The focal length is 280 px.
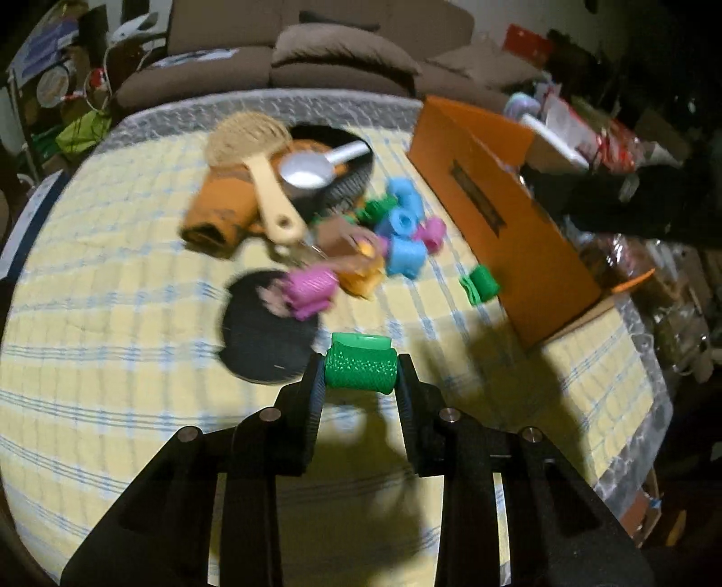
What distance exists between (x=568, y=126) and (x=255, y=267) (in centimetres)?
62.9

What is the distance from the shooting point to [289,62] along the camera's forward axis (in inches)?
27.11

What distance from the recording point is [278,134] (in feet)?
0.789

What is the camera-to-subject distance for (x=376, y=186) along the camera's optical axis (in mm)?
293

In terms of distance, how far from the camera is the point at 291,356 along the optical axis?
16.5 centimetres

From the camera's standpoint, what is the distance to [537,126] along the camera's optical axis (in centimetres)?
42.5

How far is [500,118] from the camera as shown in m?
0.317

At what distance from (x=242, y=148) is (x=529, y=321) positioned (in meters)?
0.297

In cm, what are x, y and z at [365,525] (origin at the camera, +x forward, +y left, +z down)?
(11.6, -0.4, 13.2)

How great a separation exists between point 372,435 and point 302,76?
102.6 centimetres

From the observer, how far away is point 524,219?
188 millimetres

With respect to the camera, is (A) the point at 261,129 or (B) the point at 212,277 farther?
(A) the point at 261,129

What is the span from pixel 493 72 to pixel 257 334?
158.7 centimetres

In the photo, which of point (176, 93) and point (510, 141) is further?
point (176, 93)

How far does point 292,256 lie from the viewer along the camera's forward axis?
0.195 metres

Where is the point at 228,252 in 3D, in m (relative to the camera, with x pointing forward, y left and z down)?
(0.201, 0.103, -0.030)

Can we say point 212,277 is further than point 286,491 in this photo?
Yes

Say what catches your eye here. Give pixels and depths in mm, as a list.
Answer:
- white plastic scoop (316, 170): 221 mm
- pink roller (312, 286): 172 mm
- folded orange cloth (220, 211): 177 mm
- green hair roller (361, 368): 109 mm
- beige paddle hairbrush (258, 158): 211 mm
- orange cardboard box (501, 216): 214 mm
